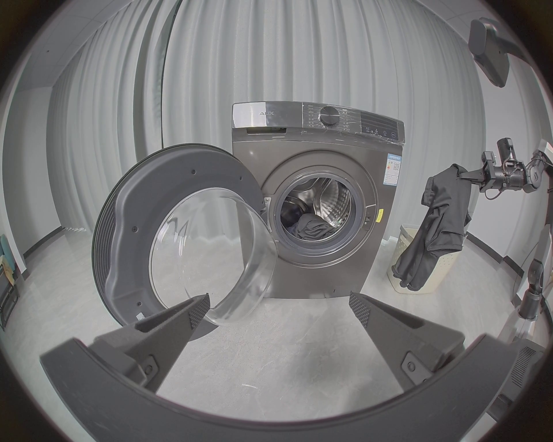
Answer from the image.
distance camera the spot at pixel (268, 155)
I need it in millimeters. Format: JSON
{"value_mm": 447}

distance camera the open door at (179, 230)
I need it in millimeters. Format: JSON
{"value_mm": 223}

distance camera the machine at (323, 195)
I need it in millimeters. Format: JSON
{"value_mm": 792}

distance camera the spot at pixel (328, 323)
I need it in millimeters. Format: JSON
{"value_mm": 589}

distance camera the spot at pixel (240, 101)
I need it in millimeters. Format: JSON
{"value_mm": 818}

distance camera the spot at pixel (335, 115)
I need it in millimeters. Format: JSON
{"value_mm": 372}

